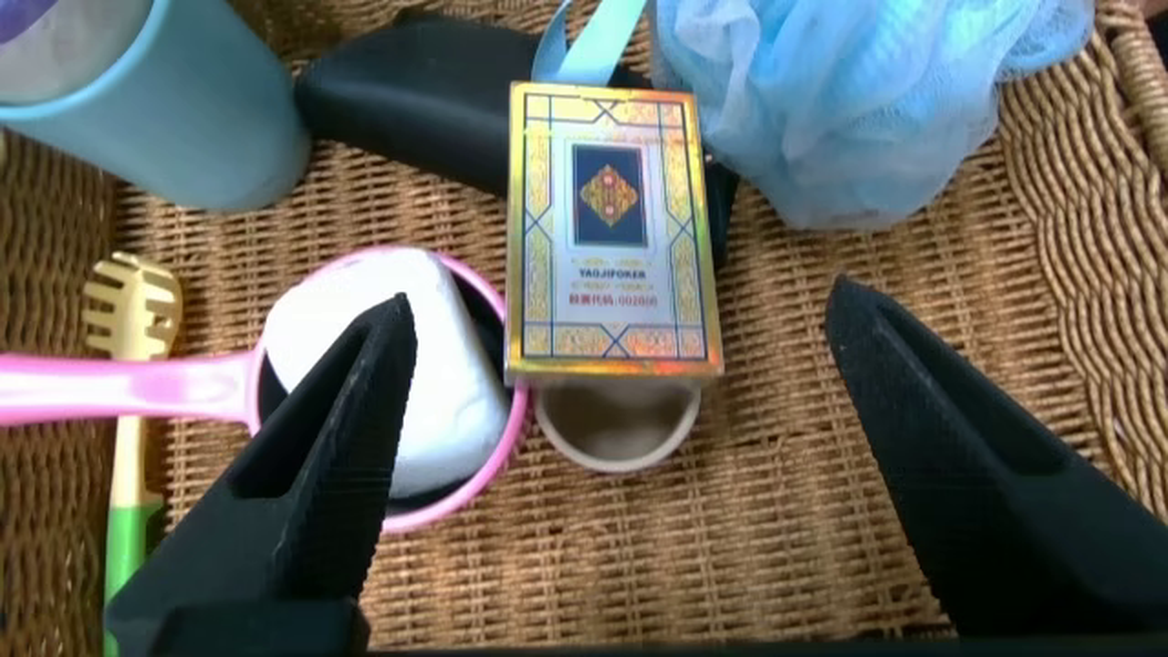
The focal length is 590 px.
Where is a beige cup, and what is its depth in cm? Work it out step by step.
Position in the image: (621, 429)
Edge pixels: (540, 425), (690, 427)
Size in the image = sqrt((690 - 540)**2 + (427 - 425)**2) = 150 px
Actual size ~ 4.9 cm
Distance from the camera = focal length * actual size / size in the image = 590 * 4.9 / 150 = 19.3 cm
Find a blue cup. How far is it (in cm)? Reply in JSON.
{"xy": [148, 92], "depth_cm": 17.6}
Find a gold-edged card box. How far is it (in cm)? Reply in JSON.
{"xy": [612, 230], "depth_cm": 17.1}
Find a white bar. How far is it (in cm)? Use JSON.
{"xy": [448, 365], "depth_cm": 18.1}
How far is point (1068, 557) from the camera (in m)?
0.06
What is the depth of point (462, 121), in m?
0.22
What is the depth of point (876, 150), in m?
0.18
